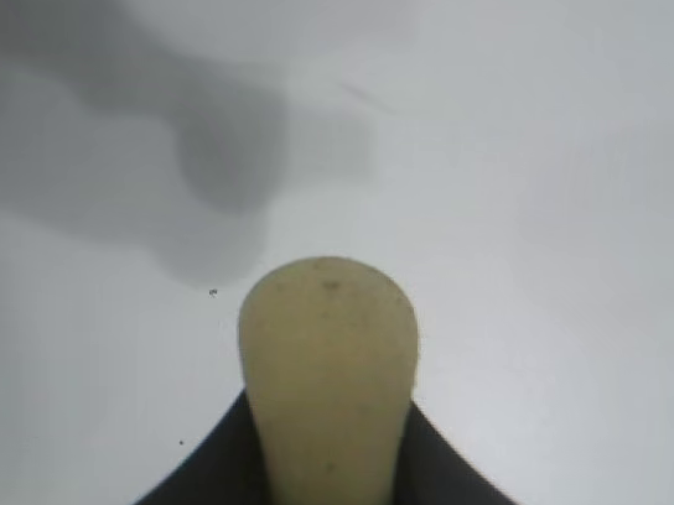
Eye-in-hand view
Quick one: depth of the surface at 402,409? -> It's roughly 3.9 in from the lens.
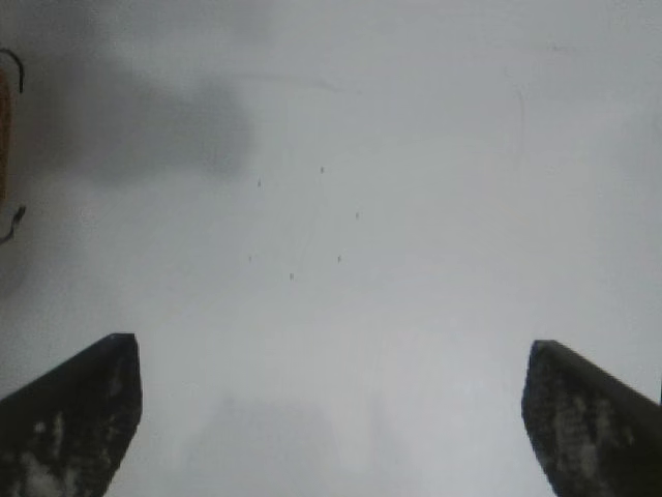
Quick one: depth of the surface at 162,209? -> It's roughly 15.3 in from the lens.
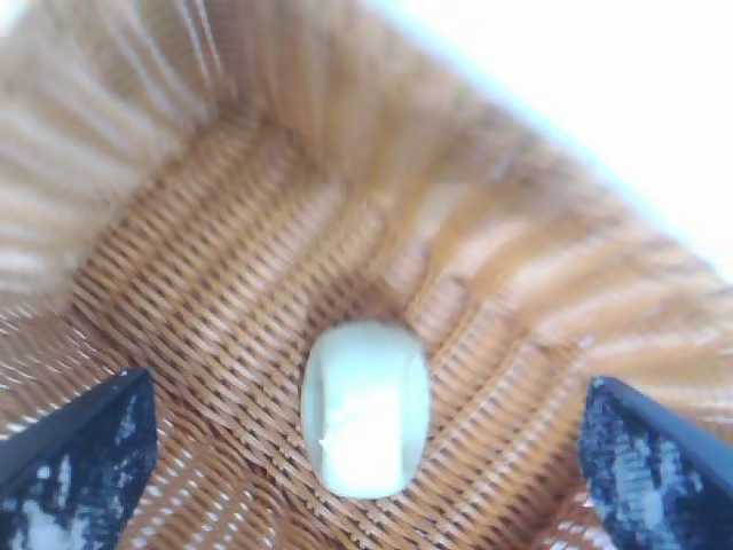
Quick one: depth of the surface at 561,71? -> It's roughly 9.1 in from the lens.
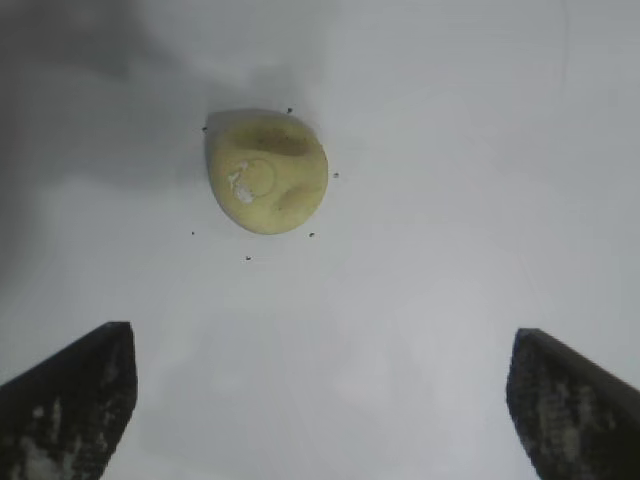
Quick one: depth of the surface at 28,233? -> It's roughly 11.4 in from the lens.
